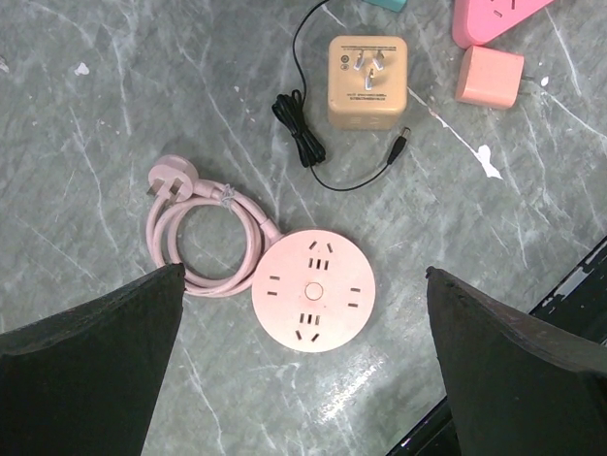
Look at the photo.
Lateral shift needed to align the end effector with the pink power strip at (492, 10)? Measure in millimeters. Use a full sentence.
I need to move sideways to line up with the pink power strip at (492, 10), and the move is 136 millimeters to the right.
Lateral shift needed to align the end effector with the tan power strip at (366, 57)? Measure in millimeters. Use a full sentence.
I need to move sideways to line up with the tan power strip at (366, 57), and the move is 36 millimeters to the right.
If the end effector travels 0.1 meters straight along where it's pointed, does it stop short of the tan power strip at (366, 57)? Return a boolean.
True
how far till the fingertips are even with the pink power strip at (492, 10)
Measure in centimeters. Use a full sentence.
The pink power strip at (492, 10) lies ahead of the gripper tips, along the gripper axis, by 25.2 centimeters.
